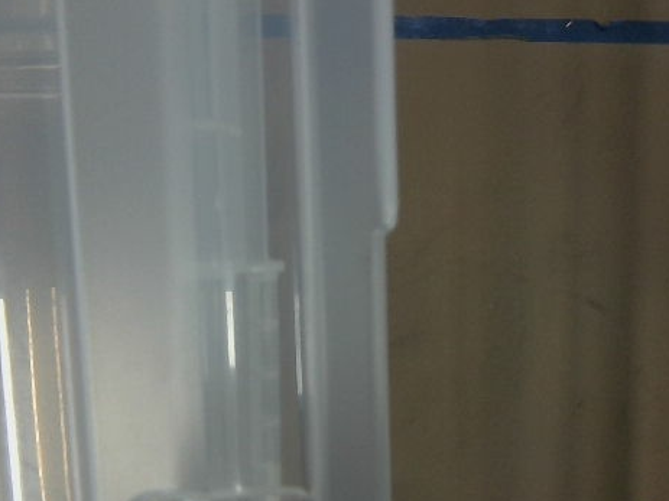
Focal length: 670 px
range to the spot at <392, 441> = 32 centimetres.
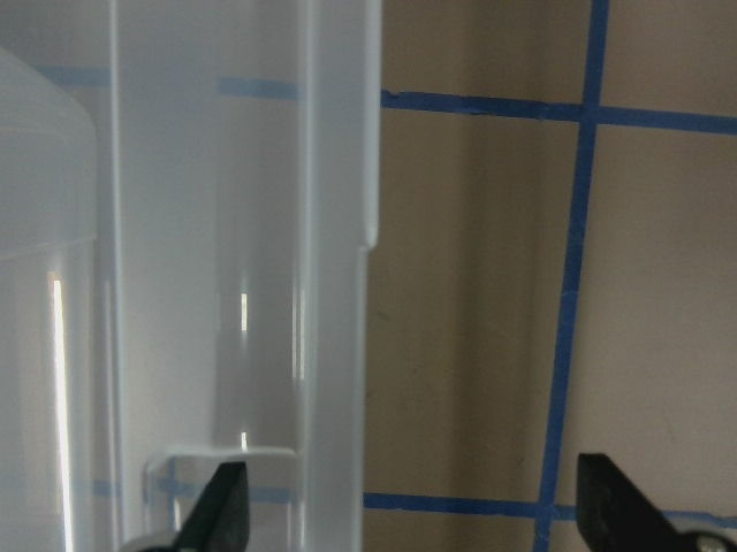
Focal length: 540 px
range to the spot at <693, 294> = 32 centimetres.
